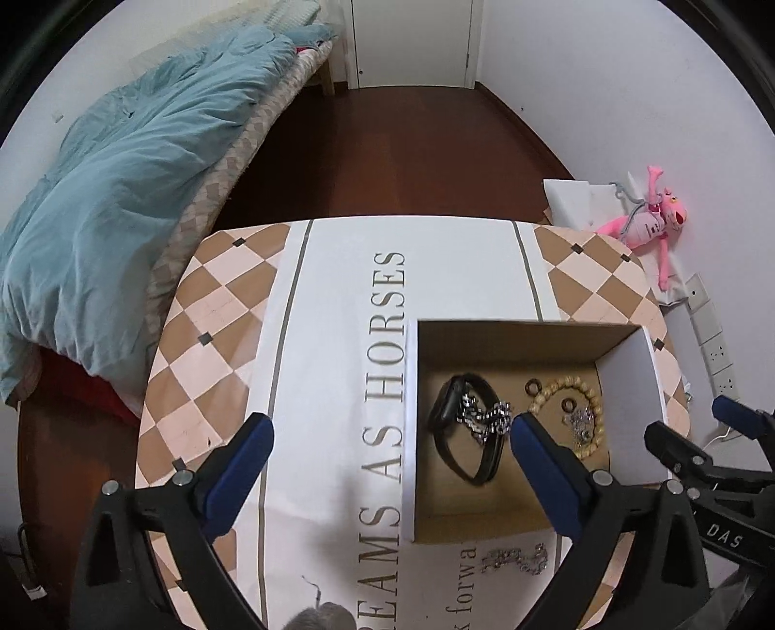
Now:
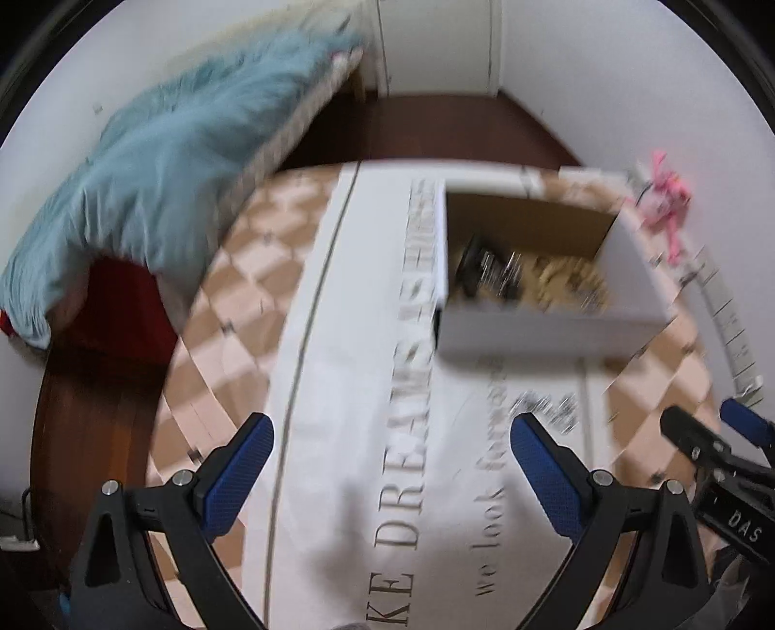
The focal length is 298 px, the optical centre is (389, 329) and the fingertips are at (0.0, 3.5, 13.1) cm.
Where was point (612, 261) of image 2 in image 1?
[617, 369]
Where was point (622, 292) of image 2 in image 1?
[624, 405]
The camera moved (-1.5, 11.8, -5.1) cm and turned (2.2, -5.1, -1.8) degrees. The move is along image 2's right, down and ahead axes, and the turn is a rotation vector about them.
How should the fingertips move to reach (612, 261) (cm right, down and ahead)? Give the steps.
Match in image 1: (617, 369)
Lens distortion: too large to triangulate
Estimated depth: about 22.0 cm
Right of the camera: about 21.2 cm
Down from the camera: about -6.4 cm
From the fingertips = (right, down, depth) - fingertips = (21.2, -6.4, 22.0) - (0.0, 3.5, 13.1) = (21.2, -9.9, 8.9) cm
Would closing now pinch that exact spot? no
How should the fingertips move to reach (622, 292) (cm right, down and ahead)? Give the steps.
Match in image 1: (624, 405)
Lens distortion: too large to triangulate
Estimated depth: about 20.7 cm
Right of the camera: about 21.1 cm
Down from the camera: about -3.3 cm
From the fingertips = (right, down, depth) - fingertips = (21.1, -3.3, 20.7) - (0.0, 3.5, 13.1) = (21.1, -6.8, 7.6) cm
Would closing now pinch that exact spot? no
